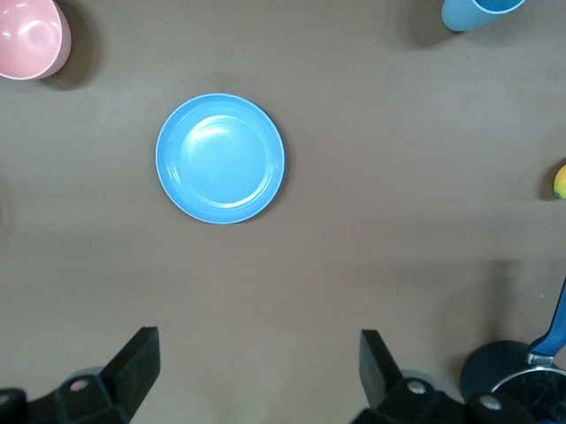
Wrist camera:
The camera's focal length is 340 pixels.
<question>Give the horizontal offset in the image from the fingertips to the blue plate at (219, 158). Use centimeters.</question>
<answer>left by 9.0 cm</answer>
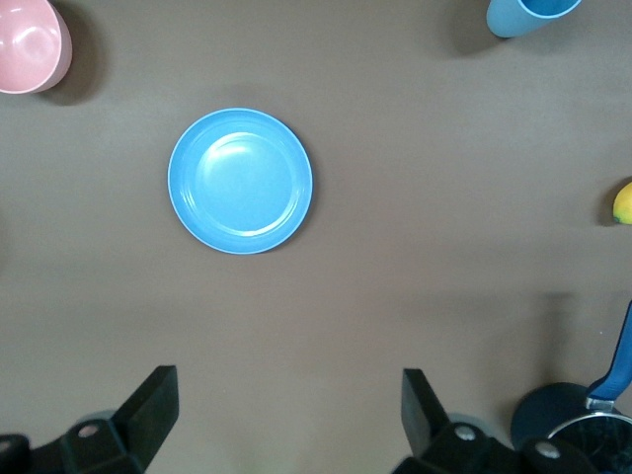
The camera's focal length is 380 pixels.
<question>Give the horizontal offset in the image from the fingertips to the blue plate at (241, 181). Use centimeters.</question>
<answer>left by 9.5 cm</answer>
